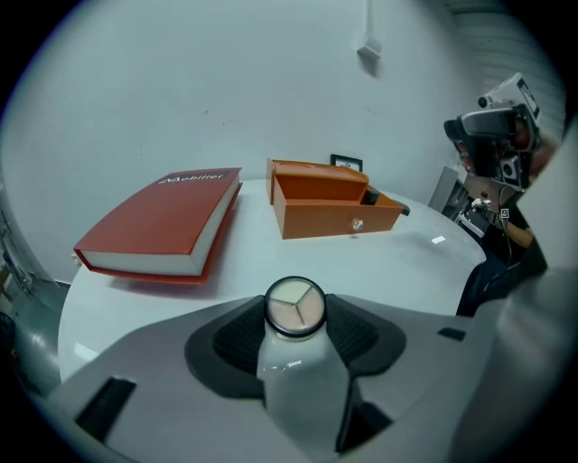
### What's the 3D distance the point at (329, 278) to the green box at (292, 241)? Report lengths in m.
This image doesn't seem to have a green box in it.

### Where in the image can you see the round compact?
(294, 305)

